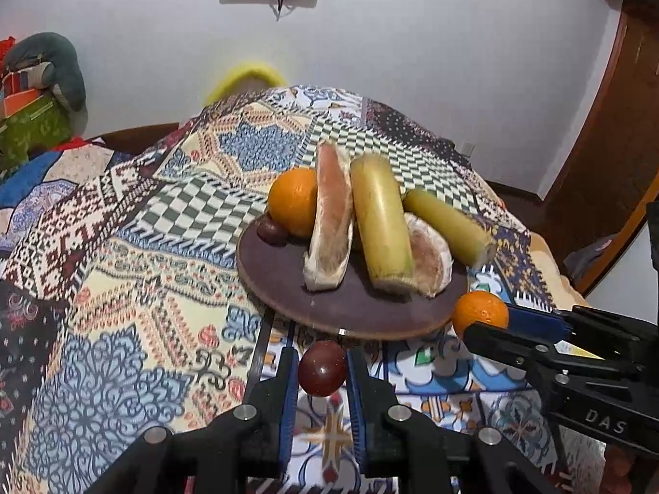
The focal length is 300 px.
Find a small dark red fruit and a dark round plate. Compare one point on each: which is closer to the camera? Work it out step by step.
Small dark red fruit: at (322, 365), depth ≈ 11.1 cm
Dark round plate: at (357, 310), depth ≈ 20.7 cm
Depths: 11.1 < 20.7
Answer: small dark red fruit
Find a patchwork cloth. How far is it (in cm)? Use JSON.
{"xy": [123, 306], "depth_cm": 17.1}
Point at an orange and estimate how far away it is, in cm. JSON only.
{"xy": [292, 195], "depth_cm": 24.1}
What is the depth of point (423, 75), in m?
1.161
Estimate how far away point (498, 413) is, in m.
0.167
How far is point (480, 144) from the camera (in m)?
1.510
